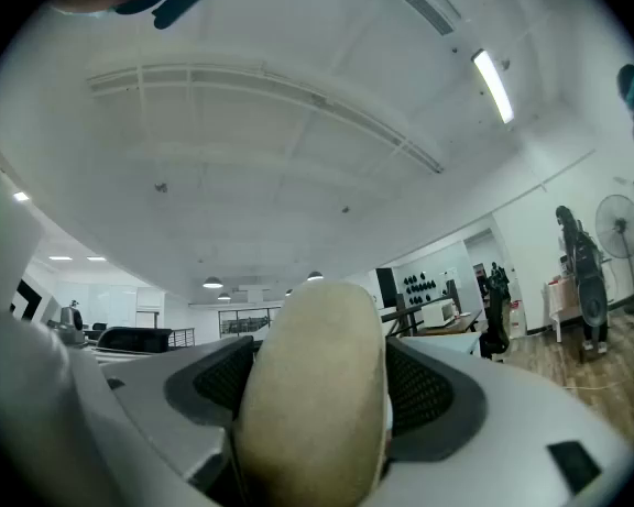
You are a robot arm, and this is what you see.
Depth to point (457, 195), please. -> ~2577mm
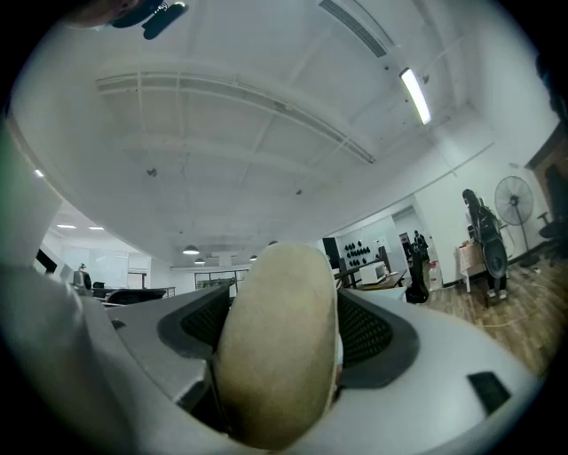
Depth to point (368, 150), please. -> ~2692mm
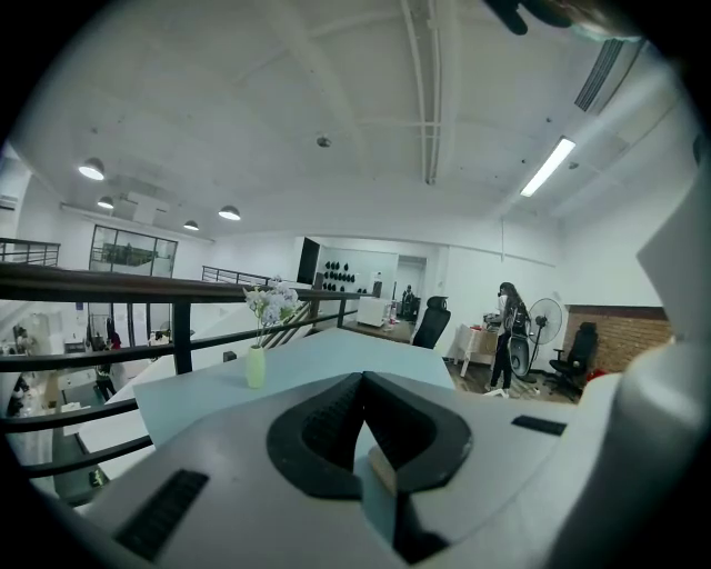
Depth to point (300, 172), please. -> ~3539mm
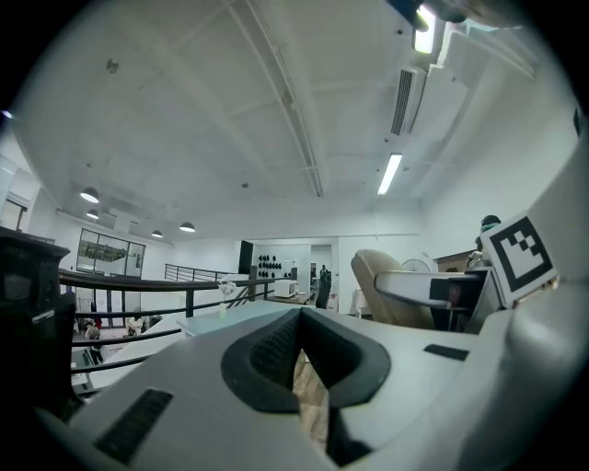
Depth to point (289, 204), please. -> ~4360mm
